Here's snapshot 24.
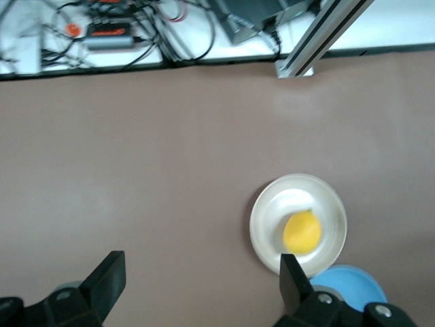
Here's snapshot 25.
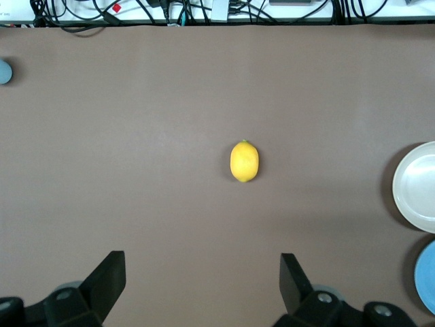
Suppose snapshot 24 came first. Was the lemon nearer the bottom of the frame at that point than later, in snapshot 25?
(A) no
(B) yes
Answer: B
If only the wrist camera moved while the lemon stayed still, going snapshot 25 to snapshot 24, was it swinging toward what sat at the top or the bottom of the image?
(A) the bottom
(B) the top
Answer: B
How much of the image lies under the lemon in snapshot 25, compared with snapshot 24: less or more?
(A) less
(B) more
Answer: B
